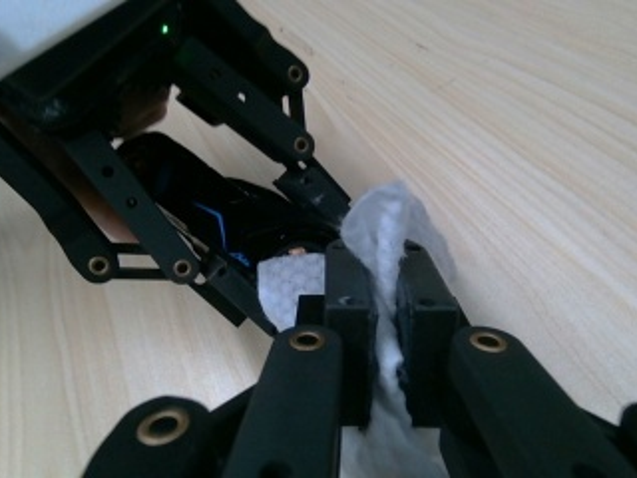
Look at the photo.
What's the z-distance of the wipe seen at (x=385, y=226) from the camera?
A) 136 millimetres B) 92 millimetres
B
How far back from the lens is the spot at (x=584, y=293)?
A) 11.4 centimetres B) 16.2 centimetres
B
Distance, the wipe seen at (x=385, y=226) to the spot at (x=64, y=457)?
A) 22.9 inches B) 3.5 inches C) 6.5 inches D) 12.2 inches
C
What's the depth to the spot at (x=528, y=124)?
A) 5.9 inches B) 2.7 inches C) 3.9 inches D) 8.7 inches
D
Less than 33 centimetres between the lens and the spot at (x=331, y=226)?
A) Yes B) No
A
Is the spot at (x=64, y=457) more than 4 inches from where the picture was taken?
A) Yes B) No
A
